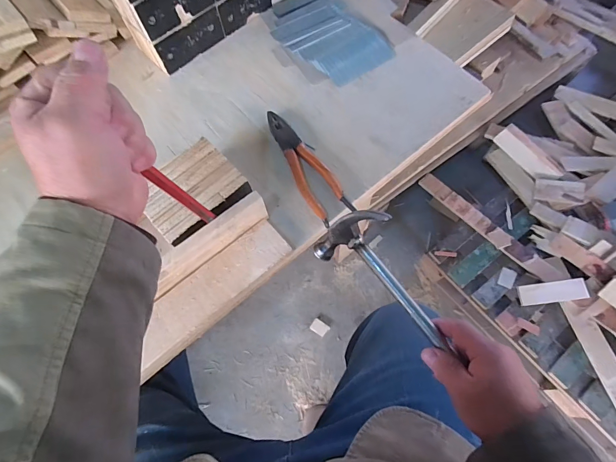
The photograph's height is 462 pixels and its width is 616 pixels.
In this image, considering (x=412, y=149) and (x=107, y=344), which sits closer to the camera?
(x=107, y=344)

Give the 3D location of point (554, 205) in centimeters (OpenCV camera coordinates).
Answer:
(67.0, -6.9, 97.1)

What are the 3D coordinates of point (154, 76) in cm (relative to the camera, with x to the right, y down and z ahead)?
(-25.3, -25.6, 58.9)

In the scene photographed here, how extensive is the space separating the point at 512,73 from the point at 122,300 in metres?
1.261

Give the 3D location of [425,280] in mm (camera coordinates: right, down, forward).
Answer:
(352, 147, 1066)

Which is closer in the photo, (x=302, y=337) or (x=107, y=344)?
(x=107, y=344)

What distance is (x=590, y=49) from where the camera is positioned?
1129 millimetres

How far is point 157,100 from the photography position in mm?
558

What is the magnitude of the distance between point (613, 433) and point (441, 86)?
2.849 ft

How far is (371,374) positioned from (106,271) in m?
0.419

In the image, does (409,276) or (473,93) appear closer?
(473,93)

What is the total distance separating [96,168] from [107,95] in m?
0.060

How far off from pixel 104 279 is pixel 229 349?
85.1cm

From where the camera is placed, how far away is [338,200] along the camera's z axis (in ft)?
1.576

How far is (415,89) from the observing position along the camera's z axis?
1.737 feet

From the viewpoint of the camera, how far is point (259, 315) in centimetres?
104.9

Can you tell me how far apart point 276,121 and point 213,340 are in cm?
72.7

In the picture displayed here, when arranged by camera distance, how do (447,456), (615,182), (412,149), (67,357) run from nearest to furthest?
1. (67,357)
2. (447,456)
3. (412,149)
4. (615,182)

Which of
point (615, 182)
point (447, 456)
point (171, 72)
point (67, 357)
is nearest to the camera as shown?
point (67, 357)

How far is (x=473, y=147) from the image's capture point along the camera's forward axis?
1176 mm

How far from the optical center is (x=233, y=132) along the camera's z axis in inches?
21.21

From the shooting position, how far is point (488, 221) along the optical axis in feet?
3.214

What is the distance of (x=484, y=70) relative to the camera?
1.048 m
